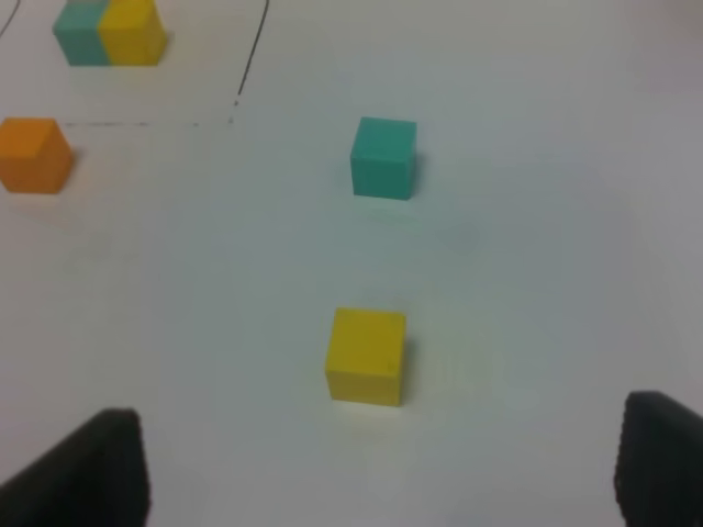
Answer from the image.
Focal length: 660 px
### Which way is the loose teal cube near (383, 157) from the gripper, left or right?
right

### What is the depth gap between the gripper fingertips and the loose yellow cube near (365, 354), along the approach direction only? A rough figure will do.
around 18 centimeters

### Along the line the hand is pointing, how far ahead of the fingertips does the loose teal cube near (383, 157) lie? A rough figure will do.
around 30 centimeters

